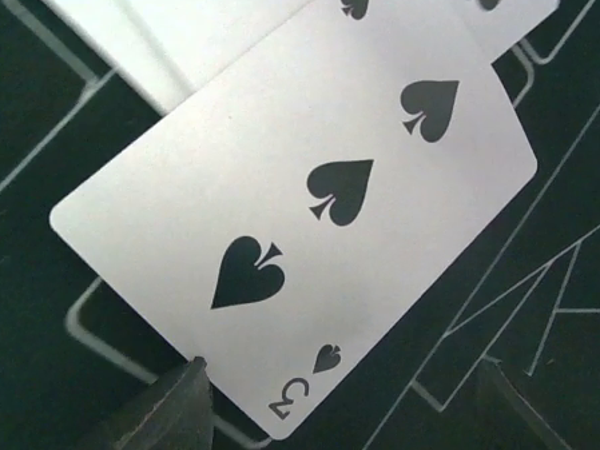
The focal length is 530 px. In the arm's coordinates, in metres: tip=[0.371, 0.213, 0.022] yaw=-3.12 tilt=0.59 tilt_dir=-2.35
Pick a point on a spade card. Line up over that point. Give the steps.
Spade card: at (286, 212)
Going straight down, the gripper lands at: (322, 371)
Error right in the picture ≈ -0.008 m
Error up in the picture ≈ 0.032 m
Picture right, in the arm's axes = (cos(yaw), sin(yaw)) = (cos(-3.12), sin(-3.12)) = (-1.000, -0.022)
Picture up, in the arm's axes = (-sin(yaw), cos(yaw)) = (0.022, -1.000)
Move = error right × picture right + error up × picture up = -0.008 × (-1.000, -0.022) + 0.032 × (0.022, -1.000) = (0.009, -0.032) m
Target = tip + move = (0.371, 0.213) + (0.009, -0.032) = (0.380, 0.181) m
Distance to move = √(0.009² + (-0.032)²) = 0.033 m
Lined up before the move (within 0.02 m)? 0.033 ≥ 0.02, so no
